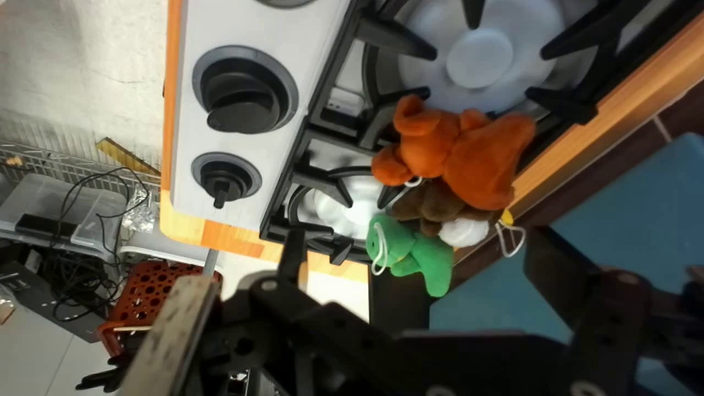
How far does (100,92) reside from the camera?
96.9cm

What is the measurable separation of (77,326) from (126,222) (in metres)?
0.370

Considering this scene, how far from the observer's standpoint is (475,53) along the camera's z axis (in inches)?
7.51

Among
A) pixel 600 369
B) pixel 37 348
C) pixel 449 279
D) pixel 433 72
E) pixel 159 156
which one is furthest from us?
pixel 37 348

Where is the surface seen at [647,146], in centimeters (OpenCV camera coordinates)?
(17.4, -3.1, 23.7)

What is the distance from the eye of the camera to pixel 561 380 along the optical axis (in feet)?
0.229

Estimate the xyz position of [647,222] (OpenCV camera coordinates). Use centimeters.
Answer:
(14.5, 1.2, 19.7)

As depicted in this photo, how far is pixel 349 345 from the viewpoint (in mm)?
82

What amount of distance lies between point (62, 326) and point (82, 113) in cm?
60.0

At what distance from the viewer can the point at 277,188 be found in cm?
28.5

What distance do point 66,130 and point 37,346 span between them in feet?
2.881

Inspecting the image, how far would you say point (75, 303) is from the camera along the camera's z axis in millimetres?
1065

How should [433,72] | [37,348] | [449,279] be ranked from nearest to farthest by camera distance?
[433,72]
[449,279]
[37,348]

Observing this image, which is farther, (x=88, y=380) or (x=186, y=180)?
(x=88, y=380)

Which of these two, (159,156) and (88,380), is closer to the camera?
(88,380)

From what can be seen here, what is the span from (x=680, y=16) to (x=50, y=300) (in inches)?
51.11

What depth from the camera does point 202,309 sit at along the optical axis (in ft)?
0.320

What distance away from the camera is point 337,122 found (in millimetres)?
232

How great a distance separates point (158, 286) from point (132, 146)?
389mm

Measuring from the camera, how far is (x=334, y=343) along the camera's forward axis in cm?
8.3

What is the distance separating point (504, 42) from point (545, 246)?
101mm

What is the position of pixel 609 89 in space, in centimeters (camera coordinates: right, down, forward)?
(12.6, -5.3, 19.7)
